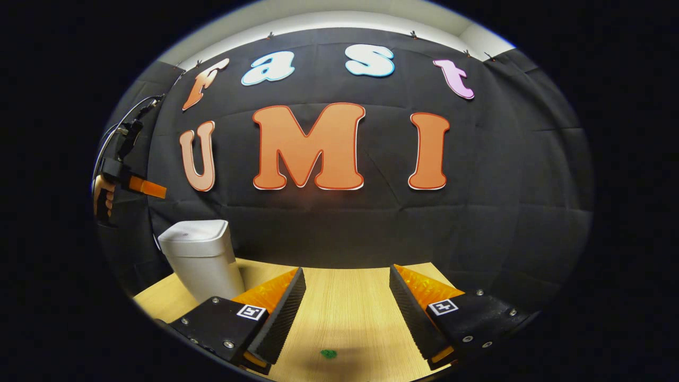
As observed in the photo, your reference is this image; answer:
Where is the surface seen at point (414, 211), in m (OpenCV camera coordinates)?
(0.269, 0.065, 0.573)

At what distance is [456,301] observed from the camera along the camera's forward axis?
2.46 inches

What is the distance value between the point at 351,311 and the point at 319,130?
0.634 metres

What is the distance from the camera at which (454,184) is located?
0.552 meters

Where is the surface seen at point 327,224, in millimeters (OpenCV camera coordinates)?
(-45, 112, 577)

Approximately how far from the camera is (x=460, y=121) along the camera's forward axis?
49.2 centimetres

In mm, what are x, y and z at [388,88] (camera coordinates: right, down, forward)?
(167, -423, 469)

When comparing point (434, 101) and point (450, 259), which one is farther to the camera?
point (450, 259)

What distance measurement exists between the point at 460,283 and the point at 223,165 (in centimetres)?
132.6

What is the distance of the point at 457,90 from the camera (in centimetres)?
45.5

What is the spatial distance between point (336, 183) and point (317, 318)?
1.551 ft

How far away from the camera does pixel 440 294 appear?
0.081 metres

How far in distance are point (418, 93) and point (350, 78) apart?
0.828 ft

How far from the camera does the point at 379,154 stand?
0.525 meters

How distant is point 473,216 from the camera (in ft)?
1.914

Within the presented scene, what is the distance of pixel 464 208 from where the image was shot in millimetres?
575

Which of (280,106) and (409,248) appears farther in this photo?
(409,248)

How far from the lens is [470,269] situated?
65.2cm

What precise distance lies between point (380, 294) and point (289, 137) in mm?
655

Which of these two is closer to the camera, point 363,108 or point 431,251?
point 363,108

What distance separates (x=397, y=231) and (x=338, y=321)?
0.406 m
